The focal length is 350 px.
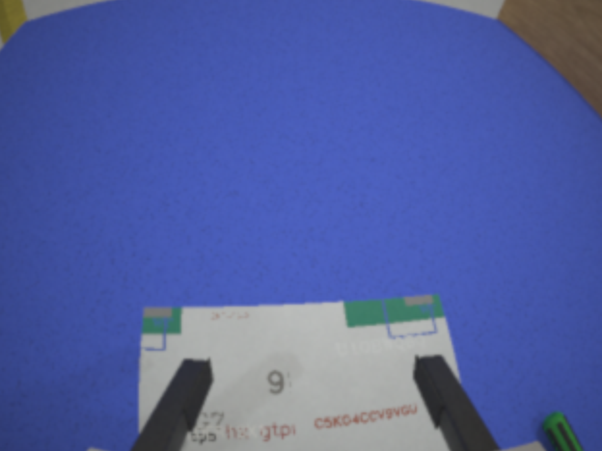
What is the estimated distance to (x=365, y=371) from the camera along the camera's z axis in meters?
0.208

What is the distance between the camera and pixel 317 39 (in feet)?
1.490

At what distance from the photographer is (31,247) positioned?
22.5cm

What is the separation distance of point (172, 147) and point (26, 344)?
206mm

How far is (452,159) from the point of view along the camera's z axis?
33.7 cm

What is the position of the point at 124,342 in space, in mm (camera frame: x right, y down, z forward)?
(-114, 74, 199)

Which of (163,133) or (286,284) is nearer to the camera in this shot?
(286,284)

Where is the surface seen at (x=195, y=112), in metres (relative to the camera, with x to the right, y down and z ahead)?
(-0.105, -0.114, 0.331)

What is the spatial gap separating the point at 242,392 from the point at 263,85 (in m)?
0.310

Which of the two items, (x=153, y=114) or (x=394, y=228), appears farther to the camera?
(x=153, y=114)

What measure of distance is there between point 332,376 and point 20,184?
0.321 meters

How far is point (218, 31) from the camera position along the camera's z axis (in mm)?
443

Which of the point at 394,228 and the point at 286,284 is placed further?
the point at 394,228

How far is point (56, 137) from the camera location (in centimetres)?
29.5

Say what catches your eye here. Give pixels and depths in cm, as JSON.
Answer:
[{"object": "screwdriver", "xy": [568, 448], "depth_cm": 16.4}]

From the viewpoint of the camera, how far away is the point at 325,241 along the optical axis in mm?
261

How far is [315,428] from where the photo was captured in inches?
7.24
